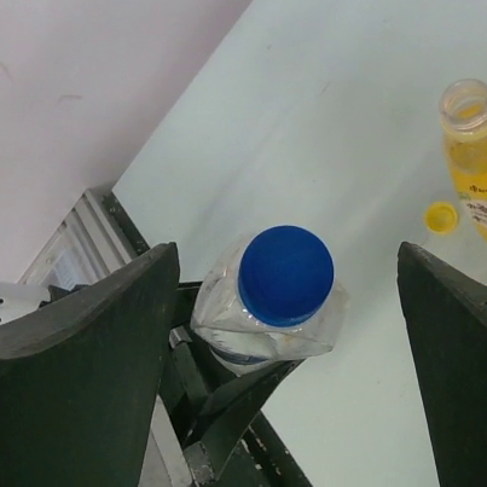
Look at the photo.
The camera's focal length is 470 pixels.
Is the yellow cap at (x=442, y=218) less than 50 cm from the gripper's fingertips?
yep

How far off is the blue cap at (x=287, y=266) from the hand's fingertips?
0.6 cm

